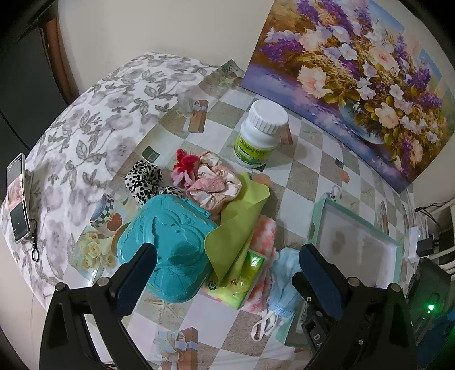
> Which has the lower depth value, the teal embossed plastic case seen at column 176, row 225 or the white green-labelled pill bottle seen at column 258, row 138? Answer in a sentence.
Looking at the teal embossed plastic case seen at column 176, row 225 and the white green-labelled pill bottle seen at column 258, row 138, what sits nearer the lens is the teal embossed plastic case.
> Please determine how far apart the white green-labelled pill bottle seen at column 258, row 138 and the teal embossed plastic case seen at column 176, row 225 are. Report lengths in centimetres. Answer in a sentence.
The white green-labelled pill bottle seen at column 258, row 138 and the teal embossed plastic case seen at column 176, row 225 sit about 14.9 cm from each other.
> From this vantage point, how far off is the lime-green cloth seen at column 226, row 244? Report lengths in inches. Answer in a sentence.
The distance from the camera to the lime-green cloth seen at column 226, row 244 is 5.8 in.
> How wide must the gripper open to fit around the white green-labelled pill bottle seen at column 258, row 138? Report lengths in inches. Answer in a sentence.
A grasp on the white green-labelled pill bottle seen at column 258, row 138 requires a jaw opening of about 2.2 in.
